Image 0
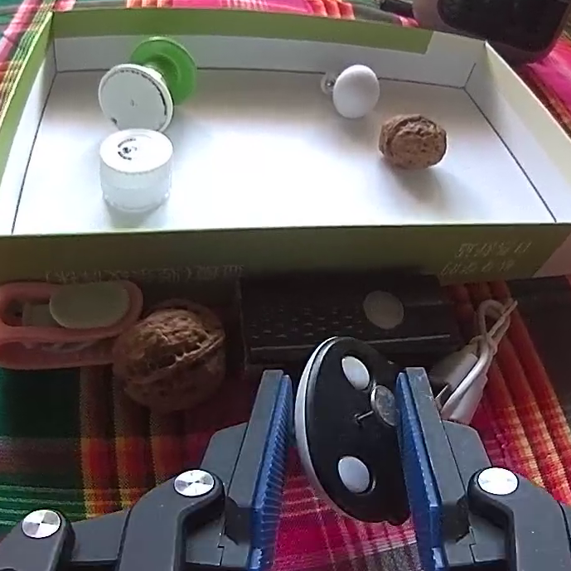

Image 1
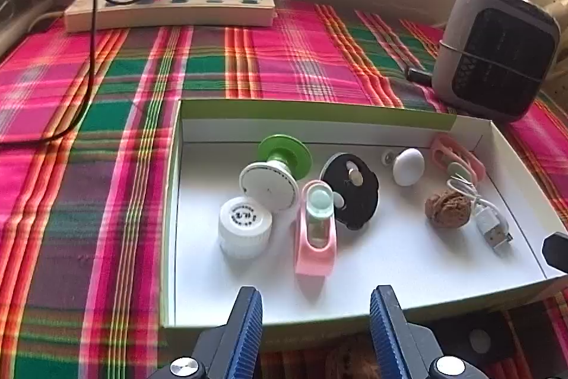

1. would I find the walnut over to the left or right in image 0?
right
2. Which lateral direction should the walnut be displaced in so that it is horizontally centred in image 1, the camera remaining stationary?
left
